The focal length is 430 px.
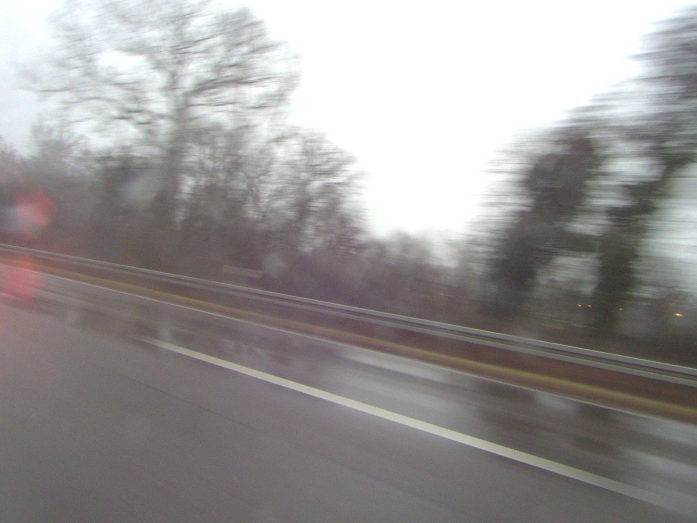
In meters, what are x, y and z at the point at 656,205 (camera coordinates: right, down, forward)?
(14.11, -2.44, 20.47)

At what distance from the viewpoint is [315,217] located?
46.0 meters

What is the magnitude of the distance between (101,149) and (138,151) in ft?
21.1

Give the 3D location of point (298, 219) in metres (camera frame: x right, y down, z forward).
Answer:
(-5.76, -4.58, 48.76)

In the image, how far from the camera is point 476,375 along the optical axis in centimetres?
852

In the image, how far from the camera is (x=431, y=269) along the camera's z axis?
51883 mm

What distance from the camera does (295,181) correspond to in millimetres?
47376

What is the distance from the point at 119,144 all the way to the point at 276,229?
16013 millimetres

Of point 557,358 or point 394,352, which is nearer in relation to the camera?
point 557,358

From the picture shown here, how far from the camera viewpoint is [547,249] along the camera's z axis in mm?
27402

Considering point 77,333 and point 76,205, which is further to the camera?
point 76,205

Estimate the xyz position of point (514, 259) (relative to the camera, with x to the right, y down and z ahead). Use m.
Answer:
(10.32, -0.09, 27.39)

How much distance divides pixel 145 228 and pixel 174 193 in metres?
3.56

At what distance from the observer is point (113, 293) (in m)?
13.7

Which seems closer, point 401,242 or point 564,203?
point 564,203

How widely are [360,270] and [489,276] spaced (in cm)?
1082

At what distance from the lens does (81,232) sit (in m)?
42.5

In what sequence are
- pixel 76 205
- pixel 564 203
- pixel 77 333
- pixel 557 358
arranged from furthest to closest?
pixel 76 205 > pixel 564 203 > pixel 557 358 > pixel 77 333

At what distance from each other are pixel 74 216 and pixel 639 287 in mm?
34906

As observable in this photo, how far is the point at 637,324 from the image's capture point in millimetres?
19274

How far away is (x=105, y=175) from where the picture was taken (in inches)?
1123

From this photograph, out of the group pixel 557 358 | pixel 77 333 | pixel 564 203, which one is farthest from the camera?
pixel 564 203

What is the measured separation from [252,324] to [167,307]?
125 inches
